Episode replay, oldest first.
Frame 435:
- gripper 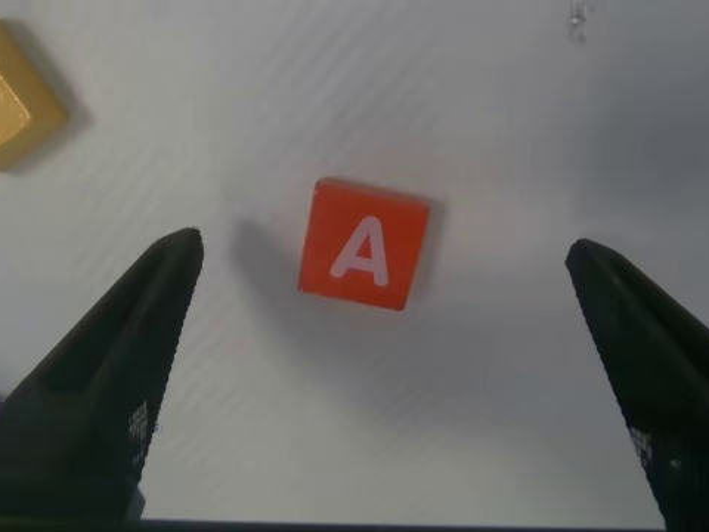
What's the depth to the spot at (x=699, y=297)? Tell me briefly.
Looks like 145 mm.
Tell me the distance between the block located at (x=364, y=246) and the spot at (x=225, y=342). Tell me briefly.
Somewhere around 59 mm.
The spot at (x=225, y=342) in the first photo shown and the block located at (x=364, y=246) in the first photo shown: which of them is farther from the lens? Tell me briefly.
That would be the spot at (x=225, y=342) in the first photo shown.
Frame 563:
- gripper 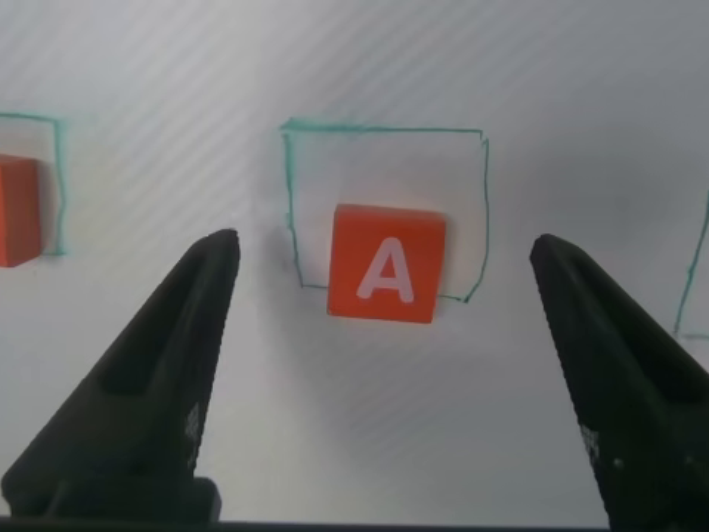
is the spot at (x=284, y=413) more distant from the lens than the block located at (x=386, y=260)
Yes.
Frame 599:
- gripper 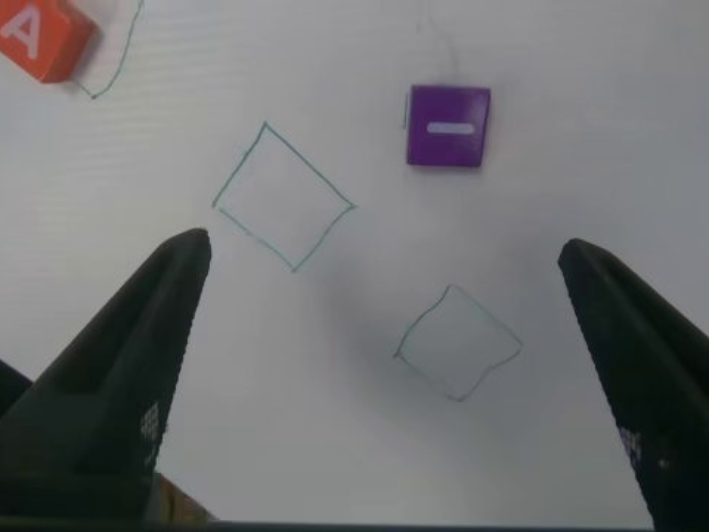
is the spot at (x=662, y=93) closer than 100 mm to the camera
No.
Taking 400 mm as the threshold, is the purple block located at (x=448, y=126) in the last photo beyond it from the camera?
No.
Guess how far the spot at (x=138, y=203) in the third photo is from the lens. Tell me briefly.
Close to 222 mm.
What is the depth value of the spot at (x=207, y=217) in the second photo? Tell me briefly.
Depth: 142 mm.
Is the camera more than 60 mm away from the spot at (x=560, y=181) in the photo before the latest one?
Yes.
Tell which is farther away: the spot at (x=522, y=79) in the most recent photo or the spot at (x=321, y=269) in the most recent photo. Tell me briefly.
The spot at (x=321, y=269) in the most recent photo is the more distant one.
